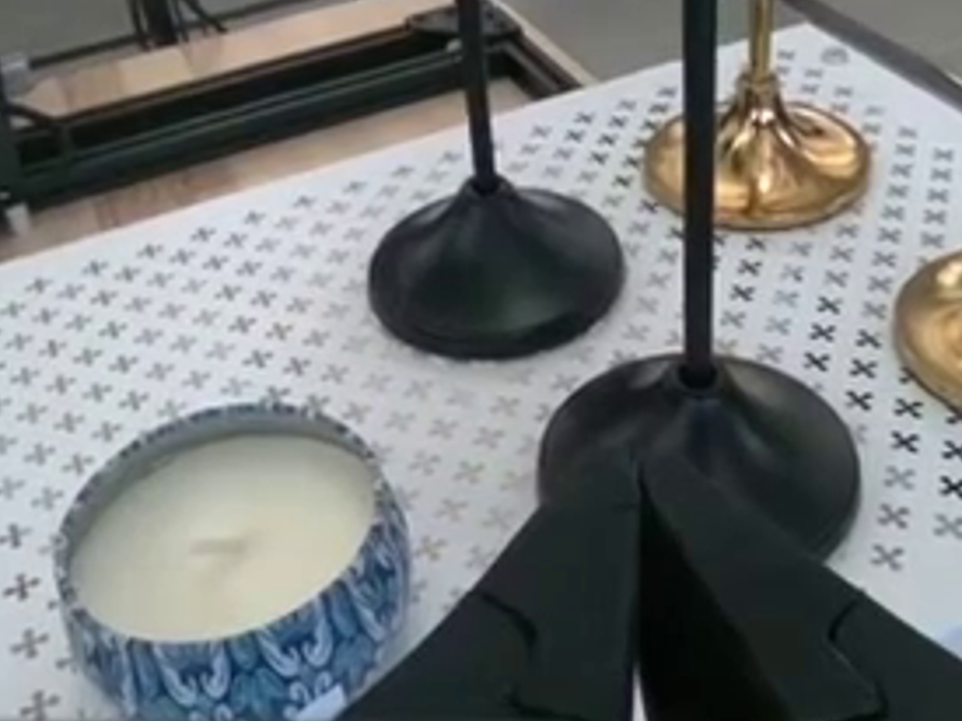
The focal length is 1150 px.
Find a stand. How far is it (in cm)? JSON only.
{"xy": [498, 267], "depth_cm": 28.8}
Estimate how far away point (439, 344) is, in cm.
28.5
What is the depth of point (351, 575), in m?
0.19
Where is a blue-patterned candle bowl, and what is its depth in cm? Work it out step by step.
Pixel: (271, 677)
Opposite edges: (57, 565), (407, 565)
Span in the image = 407 - 57 = 350 px
Real span ≈ 6.0 cm
Distance from the camera = focal length * real span / span in the image = 1150 * 6.0 / 350 = 19.7 cm
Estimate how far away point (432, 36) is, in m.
0.75
